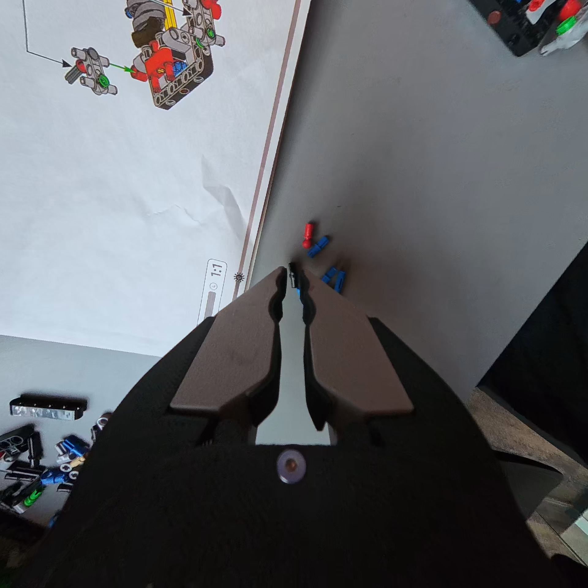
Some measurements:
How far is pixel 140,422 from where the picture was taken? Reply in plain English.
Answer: The range from the camera to pixel 140,422 is 6.1cm.
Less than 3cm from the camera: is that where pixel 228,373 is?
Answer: Nope.
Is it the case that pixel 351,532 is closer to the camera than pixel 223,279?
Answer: Yep.
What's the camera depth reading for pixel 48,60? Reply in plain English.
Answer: The z-distance from the camera to pixel 48,60 is 11.0cm.
